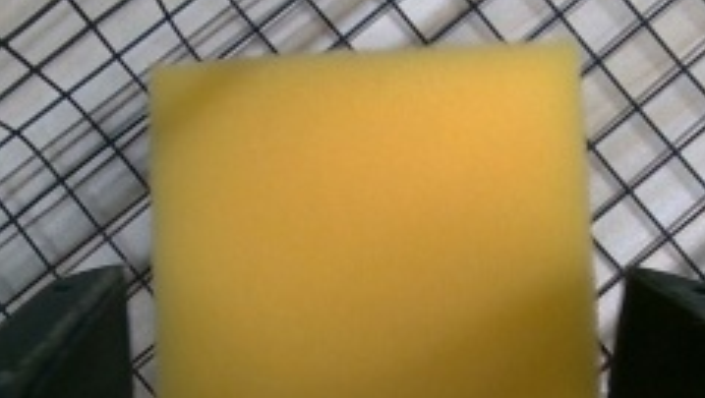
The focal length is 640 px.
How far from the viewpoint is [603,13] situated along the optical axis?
0.477 ft

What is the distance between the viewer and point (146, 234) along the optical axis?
0.436ft

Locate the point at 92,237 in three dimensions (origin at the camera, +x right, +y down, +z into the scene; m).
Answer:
(-0.054, 0.008, 0.131)

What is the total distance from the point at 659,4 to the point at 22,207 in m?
0.143

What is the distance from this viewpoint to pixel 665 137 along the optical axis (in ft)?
0.467

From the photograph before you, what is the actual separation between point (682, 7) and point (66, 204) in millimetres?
139

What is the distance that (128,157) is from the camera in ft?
0.442

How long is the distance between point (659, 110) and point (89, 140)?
122 millimetres

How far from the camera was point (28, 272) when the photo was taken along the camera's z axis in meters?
0.131

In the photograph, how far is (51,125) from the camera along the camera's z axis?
135mm

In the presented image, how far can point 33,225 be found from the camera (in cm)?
13.2

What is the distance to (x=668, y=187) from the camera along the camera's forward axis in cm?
14.1

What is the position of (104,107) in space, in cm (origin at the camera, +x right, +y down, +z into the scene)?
(-5.3, -1.9, 13.6)

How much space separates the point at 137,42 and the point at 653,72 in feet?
0.363
